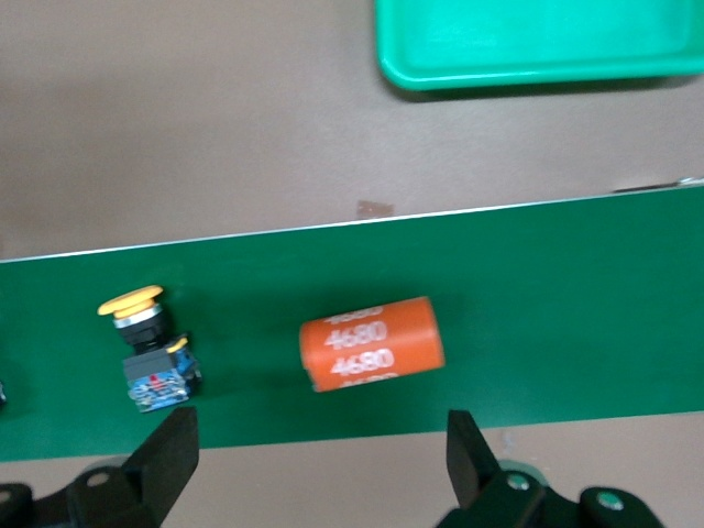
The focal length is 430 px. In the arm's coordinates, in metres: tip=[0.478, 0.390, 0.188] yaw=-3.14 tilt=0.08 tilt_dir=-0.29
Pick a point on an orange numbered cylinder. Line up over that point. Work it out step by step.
Orange numbered cylinder: at (372, 341)
Going straight down, the gripper lands at: (341, 369)
Error right in the image: about 0.016 m
Error up in the image: about 0.015 m
Image right, in the arm's axes = (cos(yaw), sin(yaw)) = (cos(-3.14), sin(-3.14)) = (-1.000, -0.002)
Image up, in the arm's axes = (-sin(yaw), cos(yaw)) = (0.002, -1.000)
Move = error right * image right + error up * image up = 0.016 * (-1.000, -0.002) + 0.015 * (0.002, -1.000) = (-0.016, -0.015) m
New position = tip + move = (0.478, 0.390) + (-0.016, -0.015) = (0.462, 0.375) m
Distance to move = sqrt((-0.016)^2 + (-0.015)^2) = 0.022 m
Lined up already (within 0.02 m)? 0.022 >= 0.02, so no
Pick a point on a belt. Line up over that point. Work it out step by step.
Belt: at (551, 286)
Going straight down, the gripper lands at: (341, 369)
Error right in the image: about 0.130 m
Error up in the image: about 0.034 m
Image right, in the arm's axes = (cos(yaw), sin(yaw)) = (cos(-3.14), sin(-3.14)) = (-1.000, -0.002)
Image up, in the arm's axes = (-sin(yaw), cos(yaw)) = (0.002, -1.000)
Move = error right * image right + error up * image up = 0.130 * (-1.000, -0.002) + 0.034 * (0.002, -1.000) = (-0.130, -0.034) m
New position = tip + move = (0.478, 0.390) + (-0.130, -0.034) = (0.348, 0.356) m
Distance to move = sqrt((-0.130)^2 + (-0.034)^2) = 0.134 m
Lined up already (within 0.02 m)? 0.134 >= 0.02, so no
